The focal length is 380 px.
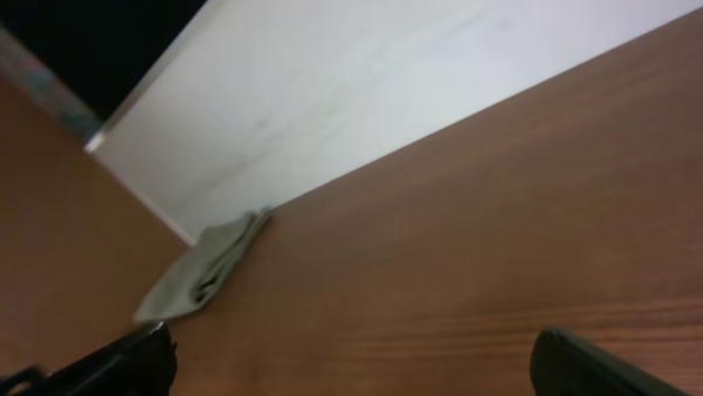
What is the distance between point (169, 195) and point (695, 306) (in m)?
1.078

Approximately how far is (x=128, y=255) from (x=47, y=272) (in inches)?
7.00

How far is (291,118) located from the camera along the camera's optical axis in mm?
743

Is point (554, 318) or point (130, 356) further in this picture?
point (554, 318)

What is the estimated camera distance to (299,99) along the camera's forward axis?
709 millimetres

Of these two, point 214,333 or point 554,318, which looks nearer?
point 554,318

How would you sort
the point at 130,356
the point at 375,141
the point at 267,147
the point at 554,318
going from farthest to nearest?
the point at 267,147 → the point at 375,141 → the point at 554,318 → the point at 130,356

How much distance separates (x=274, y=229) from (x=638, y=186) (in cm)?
63.3

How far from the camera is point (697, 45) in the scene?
1.288 feet

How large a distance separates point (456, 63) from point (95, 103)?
840 millimetres

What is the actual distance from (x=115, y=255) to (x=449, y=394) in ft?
3.247

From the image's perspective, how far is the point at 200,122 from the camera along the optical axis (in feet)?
2.720

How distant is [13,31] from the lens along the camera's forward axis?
84.8 centimetres

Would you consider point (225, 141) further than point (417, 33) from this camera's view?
Yes

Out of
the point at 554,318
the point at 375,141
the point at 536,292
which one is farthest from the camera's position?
the point at 375,141

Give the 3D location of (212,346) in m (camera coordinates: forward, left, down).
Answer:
(0.565, 0.207, 0.221)

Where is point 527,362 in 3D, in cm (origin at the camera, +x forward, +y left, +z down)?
(25.3, -11.8, 11.0)

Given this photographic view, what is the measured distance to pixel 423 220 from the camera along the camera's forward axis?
0.467m

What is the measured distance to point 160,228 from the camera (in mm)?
1107

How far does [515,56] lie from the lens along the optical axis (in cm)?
54.2

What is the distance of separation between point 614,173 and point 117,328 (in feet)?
3.471

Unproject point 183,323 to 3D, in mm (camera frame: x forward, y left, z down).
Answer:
(714, 314, 235)

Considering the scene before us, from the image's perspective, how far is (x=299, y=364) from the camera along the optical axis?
15.88 inches
